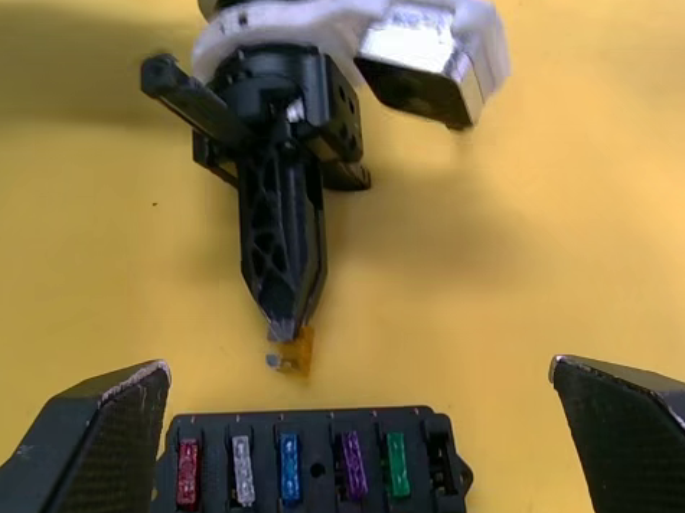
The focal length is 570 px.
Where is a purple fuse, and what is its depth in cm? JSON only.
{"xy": [358, 487], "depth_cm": 16.3}
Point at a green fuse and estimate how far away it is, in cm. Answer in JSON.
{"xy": [395, 438], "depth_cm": 17.2}
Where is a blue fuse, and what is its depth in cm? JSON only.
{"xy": [290, 484], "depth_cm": 16.3}
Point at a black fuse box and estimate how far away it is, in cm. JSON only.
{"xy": [322, 487], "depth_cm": 16.6}
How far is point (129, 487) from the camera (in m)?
0.083
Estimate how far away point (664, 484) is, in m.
0.072
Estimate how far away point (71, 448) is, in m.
0.066
